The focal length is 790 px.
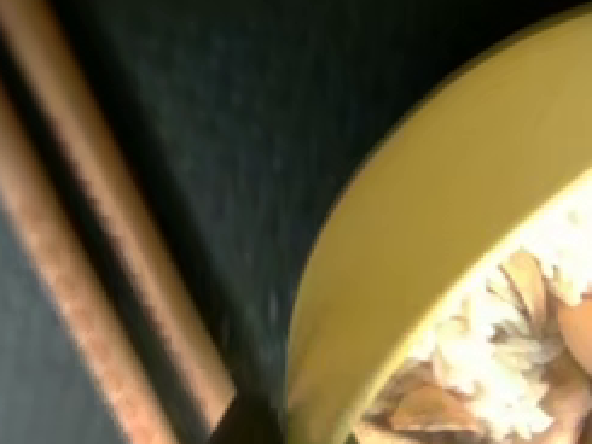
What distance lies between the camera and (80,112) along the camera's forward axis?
0.115m

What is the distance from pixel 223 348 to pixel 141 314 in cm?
1.6

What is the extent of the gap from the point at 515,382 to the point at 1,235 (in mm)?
84

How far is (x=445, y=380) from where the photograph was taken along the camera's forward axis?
4.59 inches

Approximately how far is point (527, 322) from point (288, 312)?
41 mm

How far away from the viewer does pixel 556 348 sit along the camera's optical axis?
0.380ft

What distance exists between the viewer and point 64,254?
12.8 cm

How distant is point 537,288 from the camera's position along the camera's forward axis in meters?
0.114

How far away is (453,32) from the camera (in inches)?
4.36

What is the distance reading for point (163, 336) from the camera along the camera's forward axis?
13.8 cm

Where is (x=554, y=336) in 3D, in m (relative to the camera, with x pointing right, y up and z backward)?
(0.037, -0.016, -0.116)

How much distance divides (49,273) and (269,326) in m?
0.039

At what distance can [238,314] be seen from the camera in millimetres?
138

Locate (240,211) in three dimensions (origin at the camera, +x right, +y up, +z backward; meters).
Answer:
(-0.009, 0.002, -0.127)

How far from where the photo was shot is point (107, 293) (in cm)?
13.5

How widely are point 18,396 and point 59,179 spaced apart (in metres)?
0.050

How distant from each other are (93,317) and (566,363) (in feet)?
0.249

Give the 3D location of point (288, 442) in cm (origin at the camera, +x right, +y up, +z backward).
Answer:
(-0.1, -2.2, -8.3)
